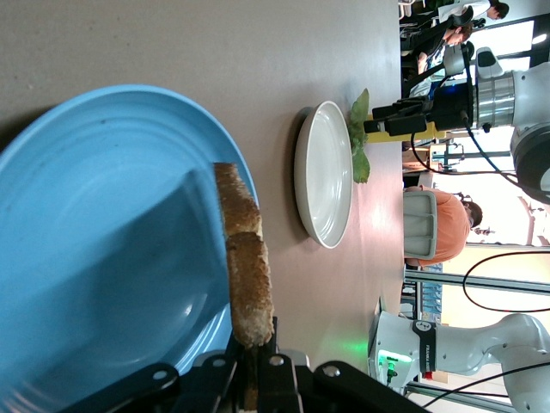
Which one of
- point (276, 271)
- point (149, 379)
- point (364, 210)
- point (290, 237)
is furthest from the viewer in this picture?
point (364, 210)

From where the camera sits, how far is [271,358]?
0.12 m

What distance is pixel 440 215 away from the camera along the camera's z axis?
6.951 ft

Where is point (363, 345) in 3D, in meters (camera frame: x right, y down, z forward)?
(0.197, 0.311, 0.764)

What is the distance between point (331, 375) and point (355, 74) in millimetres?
674

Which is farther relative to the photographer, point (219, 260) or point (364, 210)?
point (364, 210)

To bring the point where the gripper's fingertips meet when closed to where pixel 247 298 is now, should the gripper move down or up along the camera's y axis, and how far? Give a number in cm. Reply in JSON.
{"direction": "up", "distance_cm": 2.8}

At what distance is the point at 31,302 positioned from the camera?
144mm

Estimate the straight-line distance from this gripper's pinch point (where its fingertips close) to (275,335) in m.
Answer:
0.03

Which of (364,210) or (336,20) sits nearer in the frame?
(336,20)

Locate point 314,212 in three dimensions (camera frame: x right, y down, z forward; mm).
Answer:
(51, 3, 457)

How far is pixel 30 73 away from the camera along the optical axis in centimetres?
14.9

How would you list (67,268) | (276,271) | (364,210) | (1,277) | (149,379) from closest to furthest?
(149,379) → (1,277) → (67,268) → (276,271) → (364,210)

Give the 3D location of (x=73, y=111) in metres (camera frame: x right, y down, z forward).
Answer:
(-0.092, -0.045, 0.149)

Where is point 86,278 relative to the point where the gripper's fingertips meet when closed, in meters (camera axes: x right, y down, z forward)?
(-0.089, -0.027, 0.006)

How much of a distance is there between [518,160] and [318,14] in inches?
14.53

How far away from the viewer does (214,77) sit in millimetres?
268

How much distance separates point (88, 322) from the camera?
6.74 inches

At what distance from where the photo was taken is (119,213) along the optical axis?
0.19 meters

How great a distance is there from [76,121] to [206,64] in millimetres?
133

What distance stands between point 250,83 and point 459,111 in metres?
0.36

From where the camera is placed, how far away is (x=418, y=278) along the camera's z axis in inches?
62.04

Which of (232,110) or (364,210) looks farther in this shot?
(364,210)

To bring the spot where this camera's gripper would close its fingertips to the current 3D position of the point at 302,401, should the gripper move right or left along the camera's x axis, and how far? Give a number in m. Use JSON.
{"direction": "right", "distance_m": 0.018}

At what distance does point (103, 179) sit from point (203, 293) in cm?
11.4

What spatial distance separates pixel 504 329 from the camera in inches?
30.84
